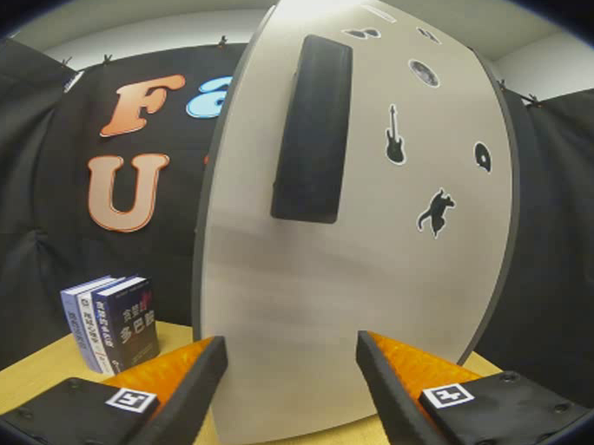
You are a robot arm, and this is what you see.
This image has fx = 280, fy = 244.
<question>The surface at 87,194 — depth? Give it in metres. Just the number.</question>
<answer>0.847</answer>
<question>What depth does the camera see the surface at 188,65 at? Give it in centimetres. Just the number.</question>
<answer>93.4</answer>
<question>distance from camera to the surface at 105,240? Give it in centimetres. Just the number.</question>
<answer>83.8</answer>
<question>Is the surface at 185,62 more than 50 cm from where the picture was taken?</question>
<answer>yes</answer>
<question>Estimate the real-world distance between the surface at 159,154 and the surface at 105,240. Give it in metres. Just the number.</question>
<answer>0.394</answer>
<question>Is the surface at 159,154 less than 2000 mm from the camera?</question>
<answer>yes</answer>
